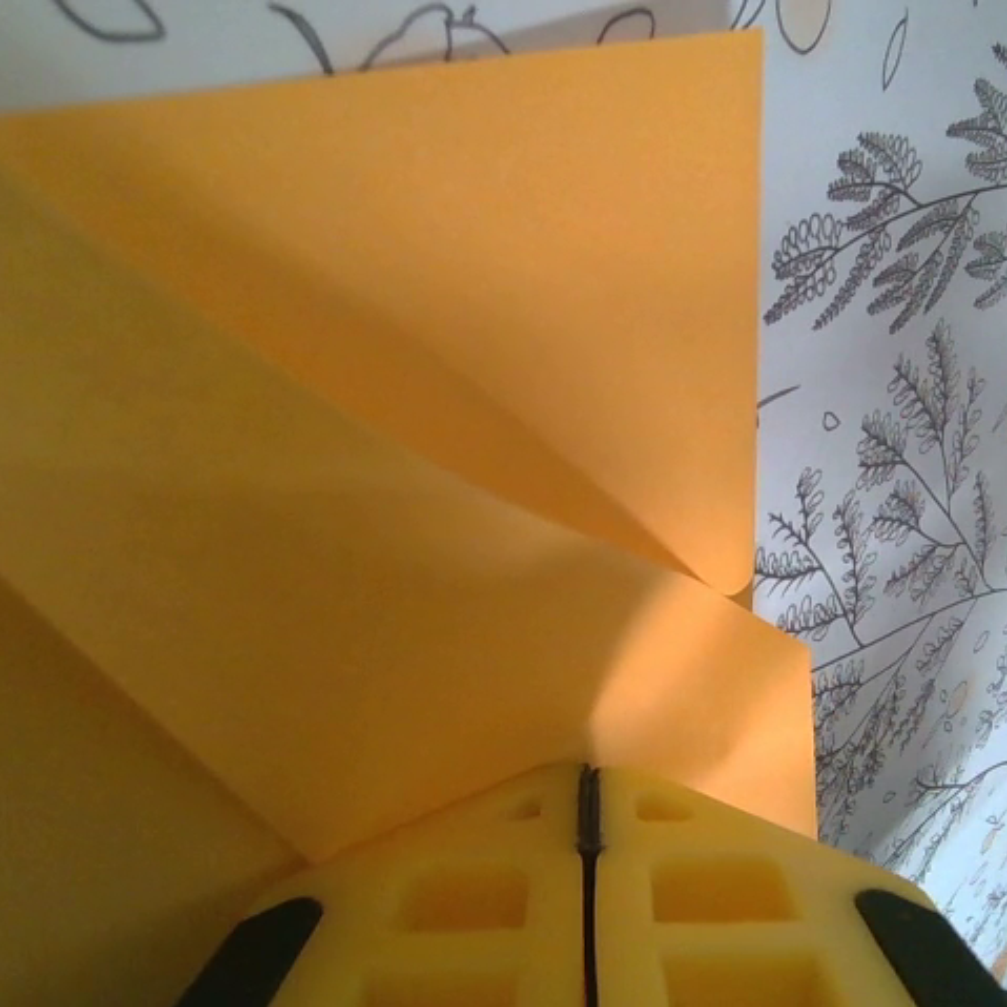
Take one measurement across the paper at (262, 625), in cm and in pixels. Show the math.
Physical size ≈ 2.7 cm
Edge pixels: (189, 751), (376, 434)
Size in the image = √((376 − 189)² + (751 − 434)²) = 368 px
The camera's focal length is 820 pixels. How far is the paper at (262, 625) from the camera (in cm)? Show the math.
Depth = focal length × physical size / size in the image = 820 × 2.7 / 368 = 6.0 cm
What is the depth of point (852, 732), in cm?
14.5
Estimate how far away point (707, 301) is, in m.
0.083
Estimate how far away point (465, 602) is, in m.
0.072
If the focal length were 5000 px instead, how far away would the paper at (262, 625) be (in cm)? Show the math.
Depth = focal length × physical size / size in the image = 5000 × 2.7 / 368 = 36.7 cm
